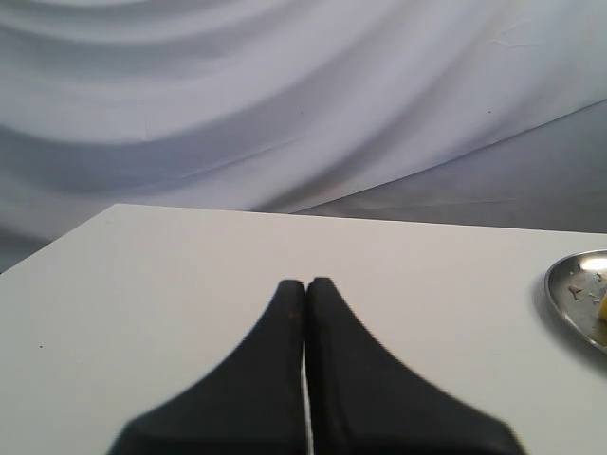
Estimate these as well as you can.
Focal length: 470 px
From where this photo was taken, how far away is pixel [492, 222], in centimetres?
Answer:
121
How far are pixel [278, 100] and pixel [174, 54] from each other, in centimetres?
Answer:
28
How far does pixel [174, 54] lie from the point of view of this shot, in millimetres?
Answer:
1162
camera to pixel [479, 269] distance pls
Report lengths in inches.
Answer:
23
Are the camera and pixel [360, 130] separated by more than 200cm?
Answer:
No.
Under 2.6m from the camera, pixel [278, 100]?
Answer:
Yes.
